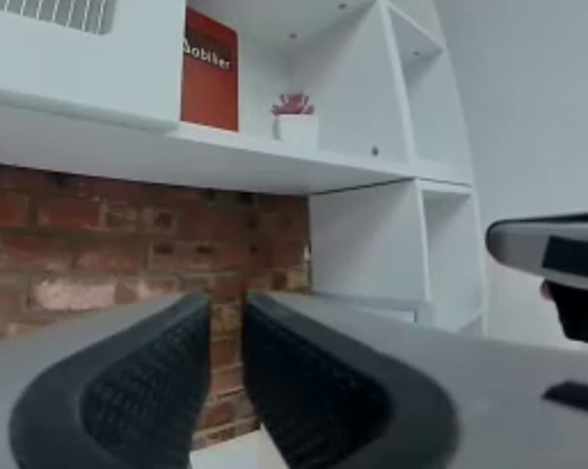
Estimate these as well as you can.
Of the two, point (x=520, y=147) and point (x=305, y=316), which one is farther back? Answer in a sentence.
Of point (x=520, y=147) and point (x=305, y=316), the one with the larger depth is point (x=520, y=147).
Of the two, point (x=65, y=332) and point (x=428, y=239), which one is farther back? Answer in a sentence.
Of point (x=65, y=332) and point (x=428, y=239), the one with the larger depth is point (x=428, y=239).
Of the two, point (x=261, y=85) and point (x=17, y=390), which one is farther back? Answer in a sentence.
Of point (x=261, y=85) and point (x=17, y=390), the one with the larger depth is point (x=261, y=85).
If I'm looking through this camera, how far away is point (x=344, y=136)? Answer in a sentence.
Point (x=344, y=136) lies at roughly 0.61 metres from the camera.
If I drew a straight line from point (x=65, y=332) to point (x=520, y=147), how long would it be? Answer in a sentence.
The distance separating point (x=65, y=332) and point (x=520, y=147) is roughly 1.14 metres.
